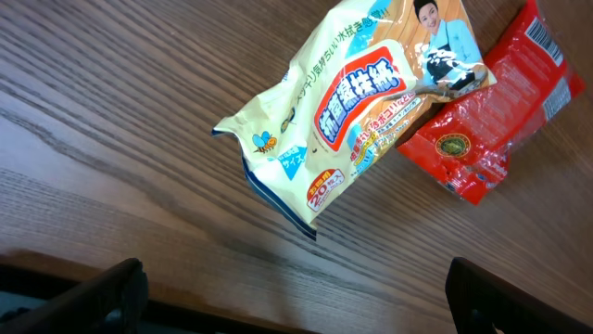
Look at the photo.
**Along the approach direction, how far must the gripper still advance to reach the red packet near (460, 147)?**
7.1 in

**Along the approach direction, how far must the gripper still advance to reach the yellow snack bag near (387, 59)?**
6.0 in

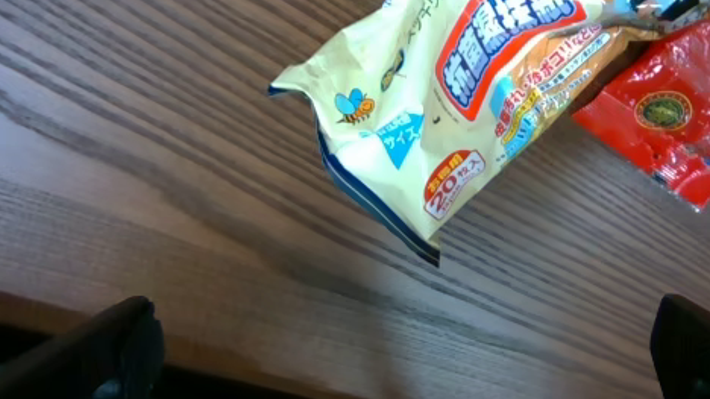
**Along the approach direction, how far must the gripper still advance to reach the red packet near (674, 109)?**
7.1 in

